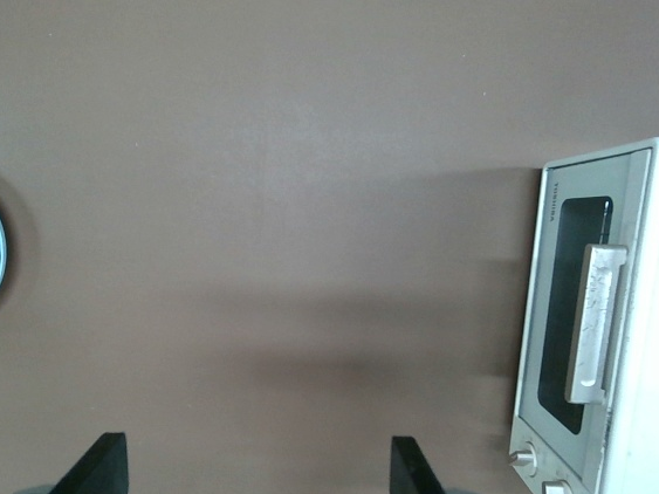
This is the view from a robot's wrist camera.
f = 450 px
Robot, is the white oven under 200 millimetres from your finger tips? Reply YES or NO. NO.
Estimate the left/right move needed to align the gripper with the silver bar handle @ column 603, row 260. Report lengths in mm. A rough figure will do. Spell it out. Right: two hundred fifty-six millimetres.
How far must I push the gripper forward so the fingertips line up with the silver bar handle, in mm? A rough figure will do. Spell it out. Two hundred thirteen millimetres.
